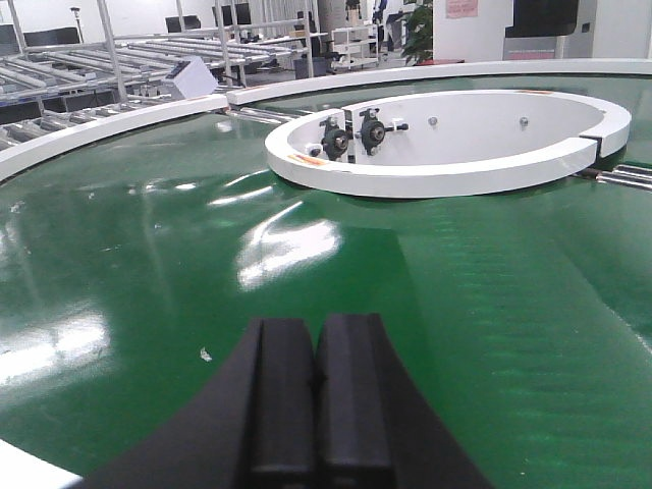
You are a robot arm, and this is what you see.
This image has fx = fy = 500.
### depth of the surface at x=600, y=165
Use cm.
71.4 centimetres.

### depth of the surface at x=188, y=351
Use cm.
39.5 centimetres.

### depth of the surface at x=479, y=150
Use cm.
112.9 centimetres.

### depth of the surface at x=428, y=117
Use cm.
114.9 centimetres.

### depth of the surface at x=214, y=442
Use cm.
7.9 centimetres.

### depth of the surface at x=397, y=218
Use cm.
60.1 centimetres.

